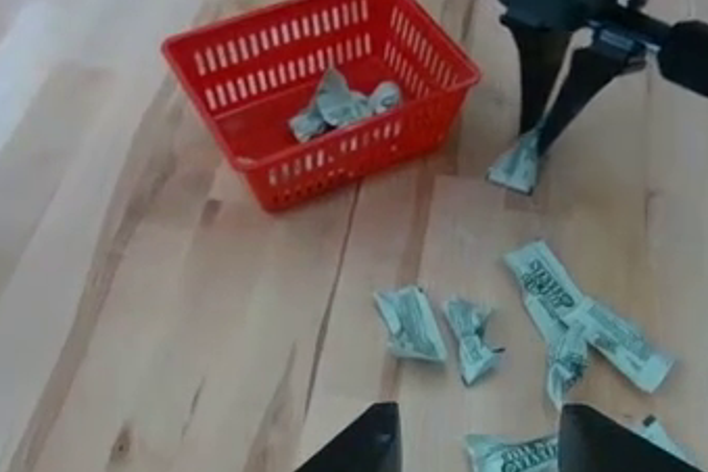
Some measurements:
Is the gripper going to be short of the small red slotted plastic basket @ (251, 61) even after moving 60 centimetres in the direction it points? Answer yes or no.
no

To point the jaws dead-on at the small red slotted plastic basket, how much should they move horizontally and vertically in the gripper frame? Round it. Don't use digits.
left by twelve centimetres, then up by six centimetres

